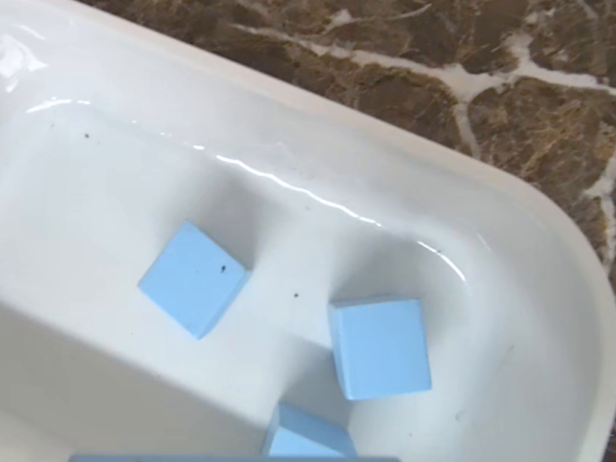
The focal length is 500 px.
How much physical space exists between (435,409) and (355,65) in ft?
0.45

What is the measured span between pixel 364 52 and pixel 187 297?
4.83 inches

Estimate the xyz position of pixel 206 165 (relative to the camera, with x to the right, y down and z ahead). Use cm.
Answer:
(-4.4, -2.6, 20.8)

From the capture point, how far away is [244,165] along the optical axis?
0.21m

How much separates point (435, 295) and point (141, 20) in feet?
0.55

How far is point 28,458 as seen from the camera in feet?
0.60

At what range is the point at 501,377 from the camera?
192mm

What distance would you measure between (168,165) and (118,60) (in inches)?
1.91

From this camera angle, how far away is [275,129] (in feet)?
0.59

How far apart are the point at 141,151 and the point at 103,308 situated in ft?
0.21

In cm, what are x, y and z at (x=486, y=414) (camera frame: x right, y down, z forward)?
(6.2, 6.2, 19.4)

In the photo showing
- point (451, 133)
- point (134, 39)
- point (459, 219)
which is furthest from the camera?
point (451, 133)

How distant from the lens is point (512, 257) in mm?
181

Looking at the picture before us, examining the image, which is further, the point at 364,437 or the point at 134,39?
the point at 364,437

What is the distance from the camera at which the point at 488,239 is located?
18.7 cm

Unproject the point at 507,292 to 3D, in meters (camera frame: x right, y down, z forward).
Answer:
(0.070, 0.021, 0.194)

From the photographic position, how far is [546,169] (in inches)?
8.77

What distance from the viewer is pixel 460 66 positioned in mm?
223

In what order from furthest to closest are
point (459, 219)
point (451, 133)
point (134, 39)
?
point (451, 133), point (459, 219), point (134, 39)

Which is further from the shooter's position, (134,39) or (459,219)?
(459,219)

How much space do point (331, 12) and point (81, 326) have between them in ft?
0.54

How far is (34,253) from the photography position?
0.20 meters
